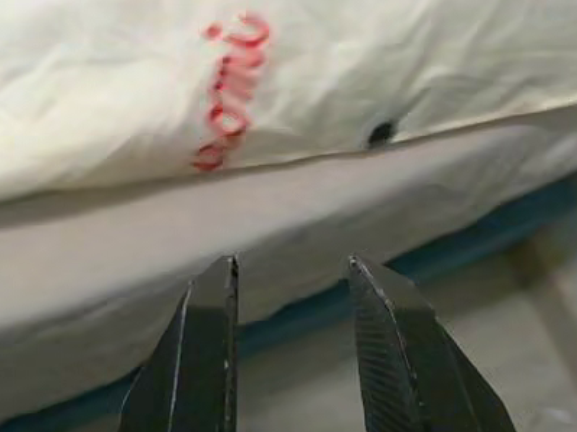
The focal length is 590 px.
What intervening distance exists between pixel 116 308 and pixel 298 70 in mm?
176

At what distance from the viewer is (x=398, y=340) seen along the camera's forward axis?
0.280 feet

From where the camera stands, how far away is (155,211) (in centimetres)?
33.3

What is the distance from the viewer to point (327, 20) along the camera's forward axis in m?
0.32

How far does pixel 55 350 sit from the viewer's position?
0.36 meters

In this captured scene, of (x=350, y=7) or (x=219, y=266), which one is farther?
(x=350, y=7)

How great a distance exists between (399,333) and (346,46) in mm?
265

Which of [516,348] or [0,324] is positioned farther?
[516,348]

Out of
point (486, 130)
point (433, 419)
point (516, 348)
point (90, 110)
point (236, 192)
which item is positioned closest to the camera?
point (433, 419)

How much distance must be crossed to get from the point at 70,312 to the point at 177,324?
10.57 inches

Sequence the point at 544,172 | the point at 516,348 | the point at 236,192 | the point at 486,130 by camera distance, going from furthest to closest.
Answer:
the point at 516,348 → the point at 544,172 → the point at 486,130 → the point at 236,192

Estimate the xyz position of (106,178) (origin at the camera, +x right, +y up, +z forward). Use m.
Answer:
(-0.100, 0.021, 0.316)

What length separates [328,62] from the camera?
32.5 centimetres

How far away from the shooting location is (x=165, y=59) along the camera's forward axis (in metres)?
0.30

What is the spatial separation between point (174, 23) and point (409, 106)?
147 mm

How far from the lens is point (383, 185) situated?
0.37 meters

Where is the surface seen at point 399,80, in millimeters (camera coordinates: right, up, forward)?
(65, 79, 343)

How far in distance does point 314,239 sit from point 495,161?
136mm

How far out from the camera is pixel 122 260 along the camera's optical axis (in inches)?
12.79

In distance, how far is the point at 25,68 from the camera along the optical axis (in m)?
0.30

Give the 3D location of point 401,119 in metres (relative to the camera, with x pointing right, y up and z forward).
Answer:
(0.068, 0.059, 0.359)

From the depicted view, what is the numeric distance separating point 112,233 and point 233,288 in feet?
0.81

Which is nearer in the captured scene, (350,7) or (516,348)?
(350,7)
